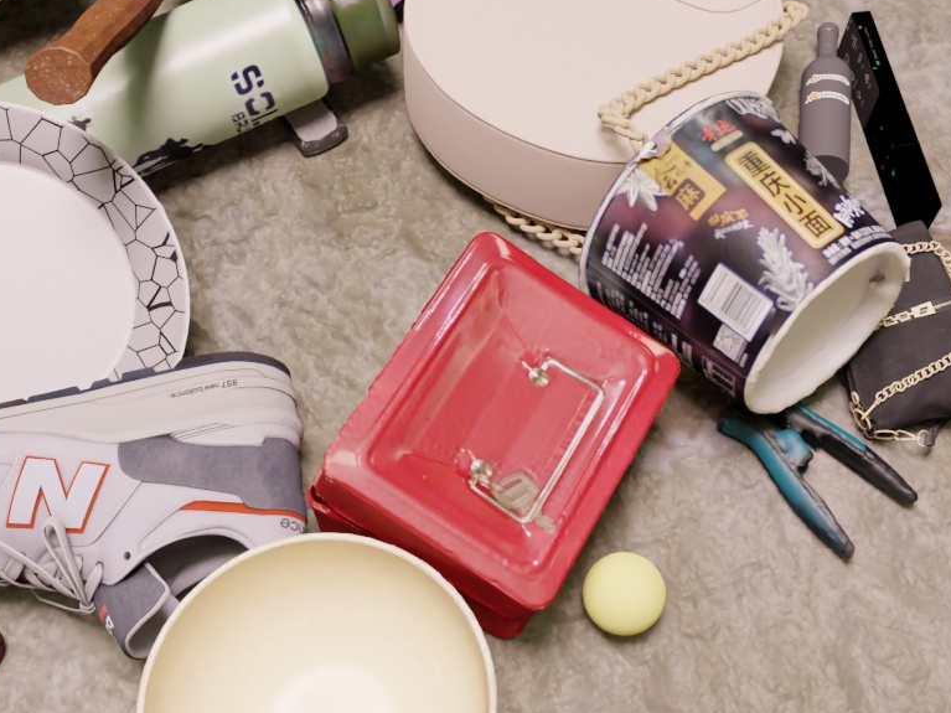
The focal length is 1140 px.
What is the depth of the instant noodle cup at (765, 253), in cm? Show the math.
Edge pixels: (631, 158), (849, 361)
True span ≈ 14.9 cm
Span in the image = √((849 - 631)² + (361 - 158)²) = 298 px
Distance = focal length × true span / span in the image = 1140 × 14.9 / 298 = 57.0 cm
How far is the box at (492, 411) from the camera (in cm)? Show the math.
Edge pixels: (503, 237), (324, 532)
True span ≈ 17.1 cm
Span in the image = √((503 - 324)² + (532 - 237)²) = 345 px
Distance = focal length × true span / span in the image = 1140 × 17.1 / 345 = 56.5 cm
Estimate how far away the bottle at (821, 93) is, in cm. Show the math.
Edge pixels: (833, 22), (828, 170)
True span ≈ 9.0 cm
Span in the image = √((833 - 828)² + (170 - 22)²) = 148 px
Distance = focal length × true span / span in the image = 1140 × 9.0 / 148 = 69.3 cm
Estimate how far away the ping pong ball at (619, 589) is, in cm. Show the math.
Edge pixels: (624, 551), (624, 637)
True span ≈ 4.2 cm
Span in the image = 637 - 551 = 86 px
Distance = focal length × true span / span in the image = 1140 × 4.2 / 86 = 55.7 cm
